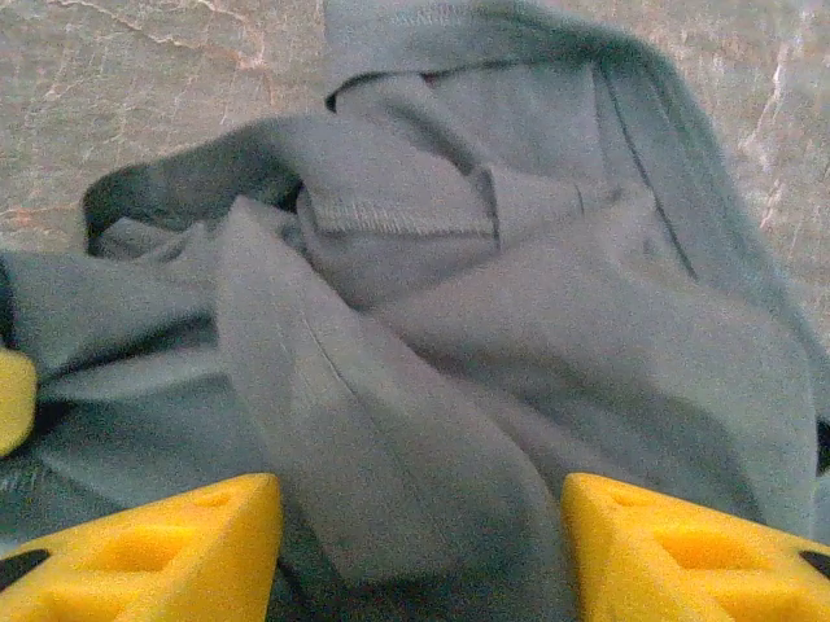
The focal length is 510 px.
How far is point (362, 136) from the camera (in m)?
0.140
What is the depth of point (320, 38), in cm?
21.7
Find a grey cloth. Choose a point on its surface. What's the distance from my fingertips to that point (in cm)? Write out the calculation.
Where the fingertips would meet: at (422, 497), depth: about 9.3 cm
Grey cloth: at (450, 292), depth: about 11.6 cm
Forward = object depth - fingertip depth = 11.6 - 9.3 = 2.3 cm
Right of the fingertips: about 0.7 cm
Down from the fingertips: about -3.9 cm
Straight-line distance = sqrt(forward^2 + right^2 + down^2) = sqrt(2.3^2 + 0.7^2 + (-3.9)^2) = 4.6 cm
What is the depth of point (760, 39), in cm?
20.4
